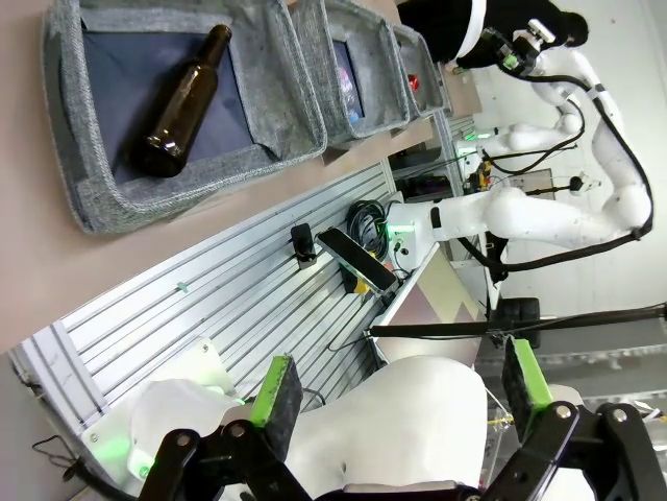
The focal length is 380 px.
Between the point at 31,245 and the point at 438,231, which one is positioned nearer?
the point at 31,245

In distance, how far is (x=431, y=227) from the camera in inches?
38.51

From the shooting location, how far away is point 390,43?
65.4 cm

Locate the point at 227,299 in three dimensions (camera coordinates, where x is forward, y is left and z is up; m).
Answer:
(0.575, 0.167, -0.067)

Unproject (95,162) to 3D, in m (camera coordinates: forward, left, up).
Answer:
(0.211, 0.159, 0.062)

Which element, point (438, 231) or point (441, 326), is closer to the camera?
point (441, 326)

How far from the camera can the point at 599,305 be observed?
2.942m

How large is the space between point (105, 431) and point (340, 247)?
1.620 ft

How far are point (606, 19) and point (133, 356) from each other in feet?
12.902

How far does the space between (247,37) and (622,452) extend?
1.688 feet

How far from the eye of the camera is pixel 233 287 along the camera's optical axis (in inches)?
23.26

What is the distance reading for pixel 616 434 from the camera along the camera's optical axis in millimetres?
73

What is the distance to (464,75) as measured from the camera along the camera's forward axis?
7.282ft

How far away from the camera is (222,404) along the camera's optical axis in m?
0.442

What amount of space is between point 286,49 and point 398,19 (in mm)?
794

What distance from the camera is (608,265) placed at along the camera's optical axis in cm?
281.2

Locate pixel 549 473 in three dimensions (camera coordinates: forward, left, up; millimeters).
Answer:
(66, -49, -49)

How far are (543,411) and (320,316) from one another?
0.693m

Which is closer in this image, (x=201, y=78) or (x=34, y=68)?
(x=34, y=68)

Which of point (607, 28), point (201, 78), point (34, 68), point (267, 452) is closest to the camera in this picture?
point (267, 452)

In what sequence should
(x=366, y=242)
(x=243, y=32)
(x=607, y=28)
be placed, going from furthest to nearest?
(x=607, y=28) → (x=366, y=242) → (x=243, y=32)

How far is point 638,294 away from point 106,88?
12.878 ft

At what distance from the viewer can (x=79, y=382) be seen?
0.359m
